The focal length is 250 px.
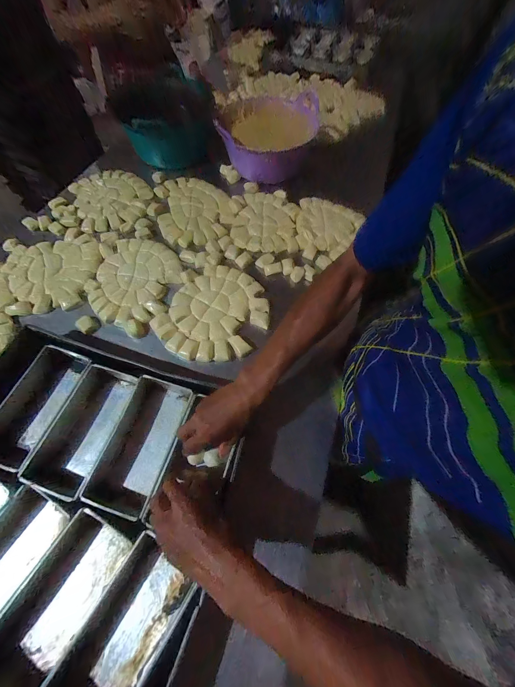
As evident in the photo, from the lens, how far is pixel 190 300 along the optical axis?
0.568 meters

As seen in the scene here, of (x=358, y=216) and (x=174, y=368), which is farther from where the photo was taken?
(x=358, y=216)

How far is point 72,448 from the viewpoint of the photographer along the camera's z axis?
0.451 metres

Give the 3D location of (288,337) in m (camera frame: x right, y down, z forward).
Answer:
(0.046, -0.009, 0.384)

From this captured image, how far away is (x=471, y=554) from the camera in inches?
22.05

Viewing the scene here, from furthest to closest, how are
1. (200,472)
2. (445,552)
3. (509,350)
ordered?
(445,552) > (200,472) > (509,350)

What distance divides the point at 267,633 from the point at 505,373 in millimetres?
313

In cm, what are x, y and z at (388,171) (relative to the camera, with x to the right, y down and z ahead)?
(52.1, -68.1, 101.1)

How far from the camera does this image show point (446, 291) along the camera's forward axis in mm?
229

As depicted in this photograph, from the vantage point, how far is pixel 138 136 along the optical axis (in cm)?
67.0

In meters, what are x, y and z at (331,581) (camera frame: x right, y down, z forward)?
(0.273, 0.881, 0.943)

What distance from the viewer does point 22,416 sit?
44.8 centimetres

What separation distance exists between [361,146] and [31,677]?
59.46 inches

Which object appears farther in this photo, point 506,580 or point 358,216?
point 358,216

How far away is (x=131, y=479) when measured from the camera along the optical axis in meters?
0.423

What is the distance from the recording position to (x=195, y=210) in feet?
2.292

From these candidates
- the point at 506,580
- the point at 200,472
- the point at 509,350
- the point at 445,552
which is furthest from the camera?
the point at 445,552

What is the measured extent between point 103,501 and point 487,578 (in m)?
0.758

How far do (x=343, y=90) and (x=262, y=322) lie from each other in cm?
113.2

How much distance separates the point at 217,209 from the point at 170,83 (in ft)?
1.705

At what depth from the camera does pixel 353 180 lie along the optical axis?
1.024m

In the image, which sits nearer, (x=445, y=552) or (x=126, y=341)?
(x=126, y=341)

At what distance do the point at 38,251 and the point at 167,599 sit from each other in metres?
0.730
